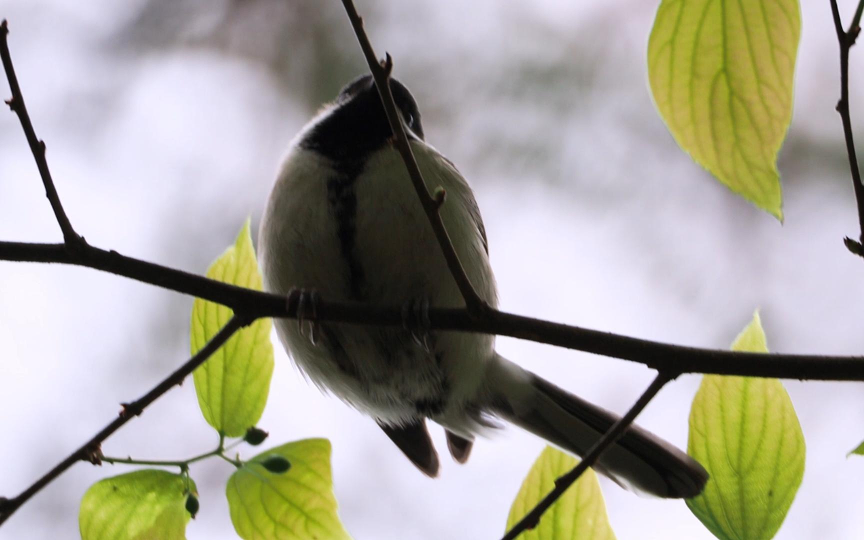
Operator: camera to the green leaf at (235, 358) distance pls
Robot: About 24 centimeters
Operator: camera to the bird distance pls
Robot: About 29 centimeters
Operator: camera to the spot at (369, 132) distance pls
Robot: About 30 centimeters
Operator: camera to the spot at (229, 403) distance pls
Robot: About 23 centimeters
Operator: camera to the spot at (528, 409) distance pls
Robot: About 32 centimeters
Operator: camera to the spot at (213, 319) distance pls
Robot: About 24 centimeters
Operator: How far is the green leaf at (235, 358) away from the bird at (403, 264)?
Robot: About 6 centimeters
